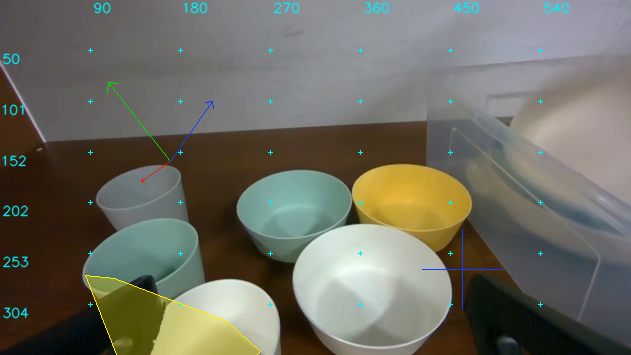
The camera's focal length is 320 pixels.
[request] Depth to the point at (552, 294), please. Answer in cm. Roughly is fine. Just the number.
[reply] 25
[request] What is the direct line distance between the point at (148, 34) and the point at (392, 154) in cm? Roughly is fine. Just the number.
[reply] 46
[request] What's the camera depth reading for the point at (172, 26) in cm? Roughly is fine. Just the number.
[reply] 53
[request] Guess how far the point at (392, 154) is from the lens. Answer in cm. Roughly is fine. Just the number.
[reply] 51
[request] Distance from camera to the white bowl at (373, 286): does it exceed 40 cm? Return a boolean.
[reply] False
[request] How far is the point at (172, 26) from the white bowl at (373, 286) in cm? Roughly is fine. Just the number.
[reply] 52
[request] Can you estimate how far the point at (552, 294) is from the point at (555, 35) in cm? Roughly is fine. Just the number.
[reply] 48
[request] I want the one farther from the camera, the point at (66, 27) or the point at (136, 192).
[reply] point at (66, 27)
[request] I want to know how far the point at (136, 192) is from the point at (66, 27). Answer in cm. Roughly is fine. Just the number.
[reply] 41
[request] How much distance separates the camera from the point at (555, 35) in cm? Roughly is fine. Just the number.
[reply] 53
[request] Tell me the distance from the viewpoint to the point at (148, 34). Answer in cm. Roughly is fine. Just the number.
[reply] 54
